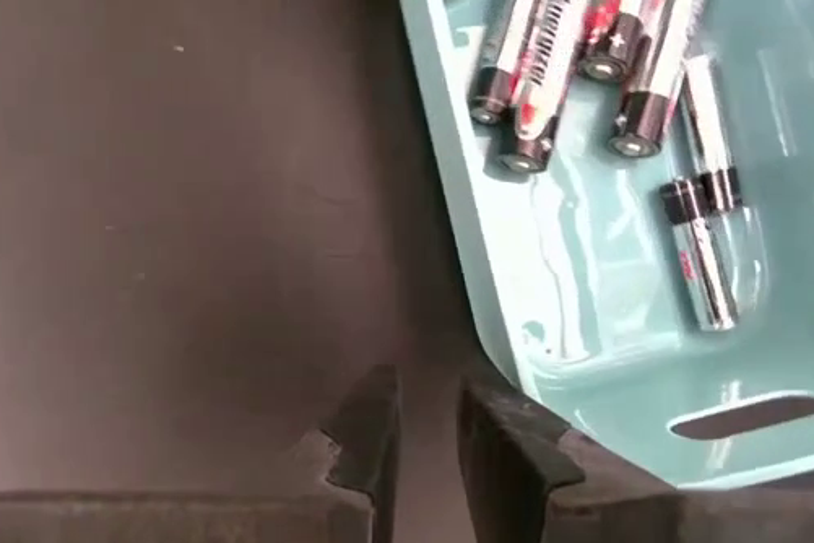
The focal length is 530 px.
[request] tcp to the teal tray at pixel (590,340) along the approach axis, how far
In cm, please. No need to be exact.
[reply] 4 cm
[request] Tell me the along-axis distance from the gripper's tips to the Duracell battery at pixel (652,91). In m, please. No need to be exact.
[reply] 0.06 m
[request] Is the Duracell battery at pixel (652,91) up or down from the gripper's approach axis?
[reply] up
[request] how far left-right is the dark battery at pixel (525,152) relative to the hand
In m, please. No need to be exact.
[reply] right by 0.03 m
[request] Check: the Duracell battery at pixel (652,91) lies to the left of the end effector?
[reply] no
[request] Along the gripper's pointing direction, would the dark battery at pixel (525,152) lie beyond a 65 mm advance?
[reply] no
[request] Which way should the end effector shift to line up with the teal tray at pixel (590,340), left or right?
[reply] right
